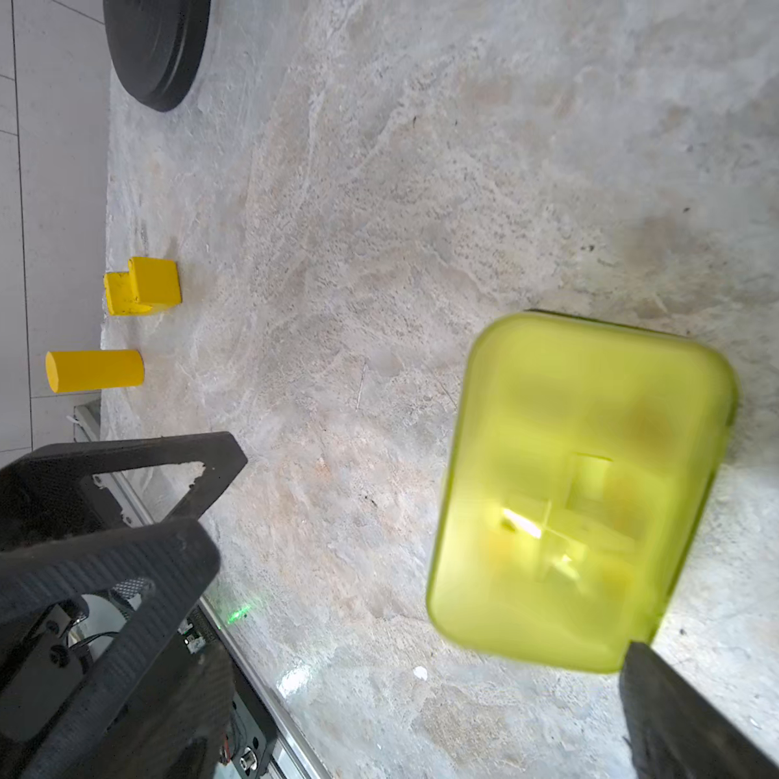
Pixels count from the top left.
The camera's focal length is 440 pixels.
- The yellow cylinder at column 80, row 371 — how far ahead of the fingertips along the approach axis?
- 26.7 centimeters along the approach axis.
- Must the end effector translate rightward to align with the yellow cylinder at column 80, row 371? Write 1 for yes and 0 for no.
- 0
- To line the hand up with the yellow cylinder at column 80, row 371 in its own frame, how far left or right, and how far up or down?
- It's 27.6 centimeters left and 4.3 centimeters down.
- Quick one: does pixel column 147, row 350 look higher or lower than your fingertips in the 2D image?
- Pixel column 147, row 350 is higher in the 2D image.
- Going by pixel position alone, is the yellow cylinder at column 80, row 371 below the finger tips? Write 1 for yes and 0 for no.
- 0.
